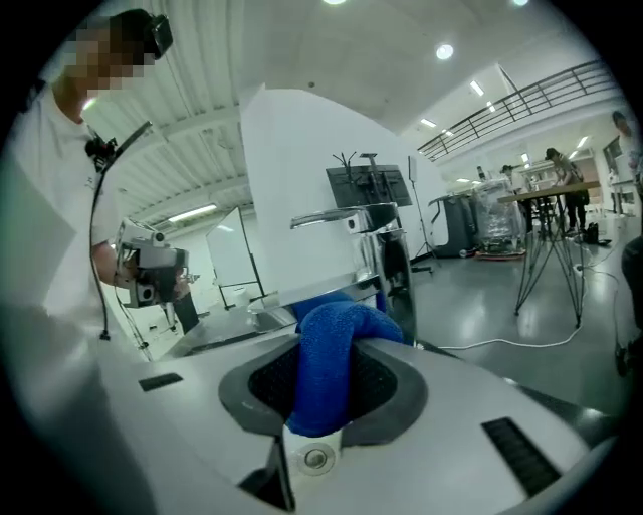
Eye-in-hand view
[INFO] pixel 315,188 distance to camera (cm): 182.0
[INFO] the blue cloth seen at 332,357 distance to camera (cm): 7.9
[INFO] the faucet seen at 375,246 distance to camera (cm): 12.9
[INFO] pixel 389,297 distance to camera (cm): 13.4
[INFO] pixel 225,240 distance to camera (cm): 179.8
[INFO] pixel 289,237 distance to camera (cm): 95.9
